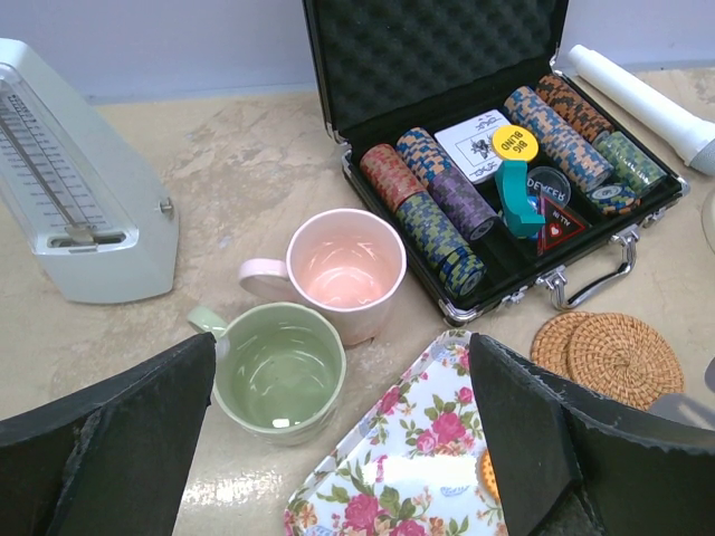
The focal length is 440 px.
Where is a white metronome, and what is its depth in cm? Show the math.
Pixel: (79, 201)
Endpoints: (12, 216), (123, 138)
Span in the image = √((123 - 12)² + (216 - 138)²) = 136 px
True span ≈ 9.4 cm
Depth = focal length · true span / span in the image = 440 · 9.4 / 136 = 30.4 cm
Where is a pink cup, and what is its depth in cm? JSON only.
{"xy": [344, 268], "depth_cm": 40.1}
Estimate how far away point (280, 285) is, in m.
0.333
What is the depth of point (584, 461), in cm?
7.2
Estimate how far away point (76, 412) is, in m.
0.082
